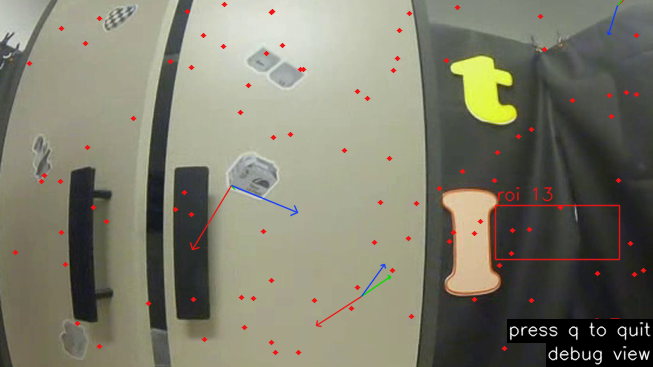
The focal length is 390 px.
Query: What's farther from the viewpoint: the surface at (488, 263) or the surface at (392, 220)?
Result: the surface at (488, 263)
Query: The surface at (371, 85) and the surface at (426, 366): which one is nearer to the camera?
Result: the surface at (426, 366)
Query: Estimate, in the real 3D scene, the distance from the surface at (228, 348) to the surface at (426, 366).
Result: 0.192 m
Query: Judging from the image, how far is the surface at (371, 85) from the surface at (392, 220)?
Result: 0.151 m
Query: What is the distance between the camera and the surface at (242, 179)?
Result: 0.326 m
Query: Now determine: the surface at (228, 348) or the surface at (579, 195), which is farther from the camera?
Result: the surface at (579, 195)
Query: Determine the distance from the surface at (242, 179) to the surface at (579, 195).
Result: 0.942 m
